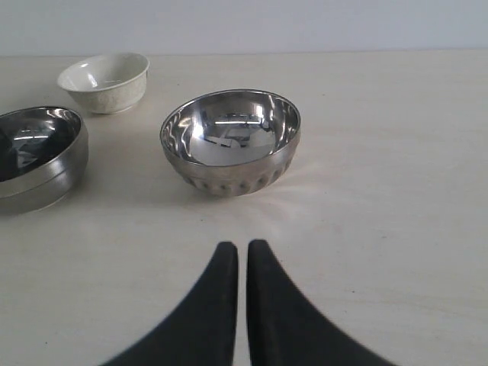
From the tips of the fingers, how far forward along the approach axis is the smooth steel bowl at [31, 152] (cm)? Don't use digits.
Thirty centimetres
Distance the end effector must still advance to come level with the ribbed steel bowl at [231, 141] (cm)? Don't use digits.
Twenty-seven centimetres
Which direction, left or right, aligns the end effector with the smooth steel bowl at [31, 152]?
Left
